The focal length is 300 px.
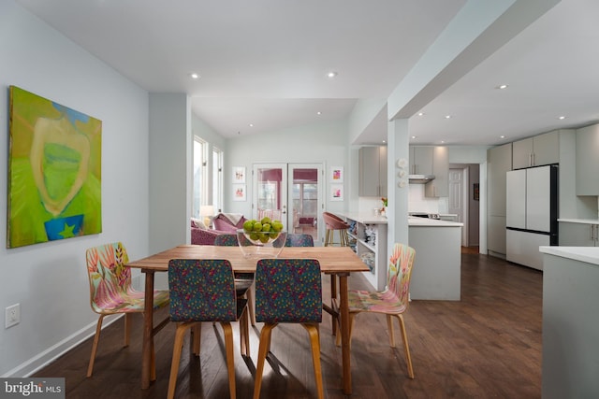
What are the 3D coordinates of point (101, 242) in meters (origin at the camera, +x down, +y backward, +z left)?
(0.39, -2.67, 1.78)

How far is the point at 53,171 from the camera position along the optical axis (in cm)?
211

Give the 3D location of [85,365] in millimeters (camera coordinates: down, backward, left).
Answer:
(1163, -2078, 1493)

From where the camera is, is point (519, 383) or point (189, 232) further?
point (189, 232)

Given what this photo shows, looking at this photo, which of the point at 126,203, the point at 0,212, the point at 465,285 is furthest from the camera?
the point at 465,285

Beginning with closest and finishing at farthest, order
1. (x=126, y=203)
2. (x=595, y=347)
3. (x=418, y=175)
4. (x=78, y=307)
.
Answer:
(x=595, y=347), (x=78, y=307), (x=126, y=203), (x=418, y=175)

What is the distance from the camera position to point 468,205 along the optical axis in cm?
750

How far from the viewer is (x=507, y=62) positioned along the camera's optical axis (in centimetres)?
254

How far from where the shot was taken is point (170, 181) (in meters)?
3.39

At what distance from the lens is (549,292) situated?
1.54 m

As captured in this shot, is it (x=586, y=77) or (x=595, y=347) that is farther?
(x=586, y=77)

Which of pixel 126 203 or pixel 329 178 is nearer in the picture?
pixel 126 203

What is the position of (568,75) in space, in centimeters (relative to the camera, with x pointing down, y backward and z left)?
(-116, -278, -251)

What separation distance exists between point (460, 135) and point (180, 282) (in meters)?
5.35

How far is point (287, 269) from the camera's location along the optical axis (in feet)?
5.29

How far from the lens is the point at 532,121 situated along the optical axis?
14.4 feet

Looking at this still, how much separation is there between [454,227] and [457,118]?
5.87ft

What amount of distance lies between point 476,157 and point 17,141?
7.10 meters

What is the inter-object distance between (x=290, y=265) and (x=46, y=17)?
233cm

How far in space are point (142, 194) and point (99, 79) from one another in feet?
3.95

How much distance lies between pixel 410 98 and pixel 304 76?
1036 mm

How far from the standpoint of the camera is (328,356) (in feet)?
7.24

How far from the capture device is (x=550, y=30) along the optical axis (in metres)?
2.06
